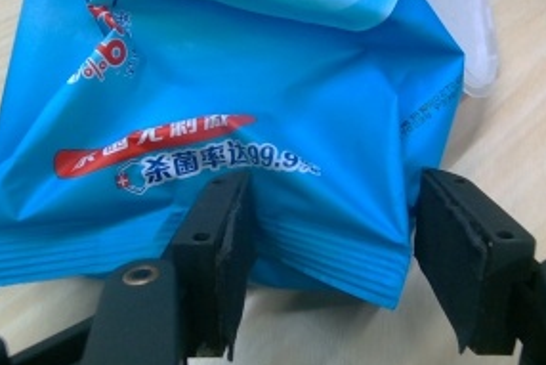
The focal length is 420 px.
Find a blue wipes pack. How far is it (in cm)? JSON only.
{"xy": [207, 65], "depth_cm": 9.4}
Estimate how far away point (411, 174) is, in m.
0.095
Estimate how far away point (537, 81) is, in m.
0.163
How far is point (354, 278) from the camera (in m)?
0.085
